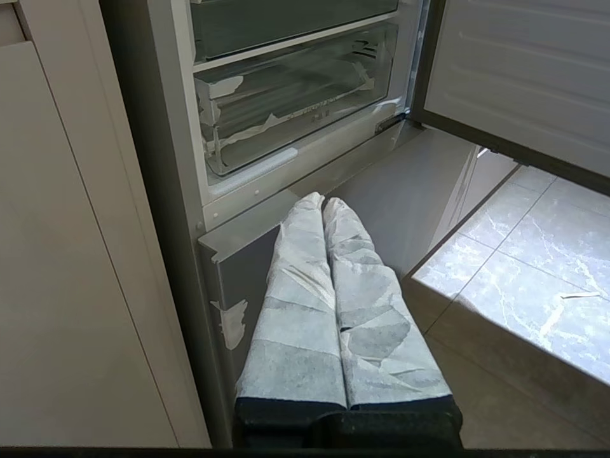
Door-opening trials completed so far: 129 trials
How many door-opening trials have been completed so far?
129 trials

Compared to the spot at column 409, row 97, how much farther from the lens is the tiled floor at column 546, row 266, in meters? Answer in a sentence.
From the viewpoint, the tiled floor at column 546, row 266 is farther than the spot at column 409, row 97 by approximately 0.904 m.

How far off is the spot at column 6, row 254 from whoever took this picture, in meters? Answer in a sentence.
The spot at column 6, row 254 appears at a camera distance of 0.403 m.

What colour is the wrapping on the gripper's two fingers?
The wrapping on the fingers is white.

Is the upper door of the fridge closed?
No, it's open.

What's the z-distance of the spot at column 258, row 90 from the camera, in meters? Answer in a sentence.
The image puts the spot at column 258, row 90 at a depth of 0.567 m.

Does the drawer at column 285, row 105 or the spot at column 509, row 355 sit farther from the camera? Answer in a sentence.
Comparing the drawer at column 285, row 105 with the spot at column 509, row 355, the object at greater depth is the spot at column 509, row 355.

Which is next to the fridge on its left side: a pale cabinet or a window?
A pale cabinet.

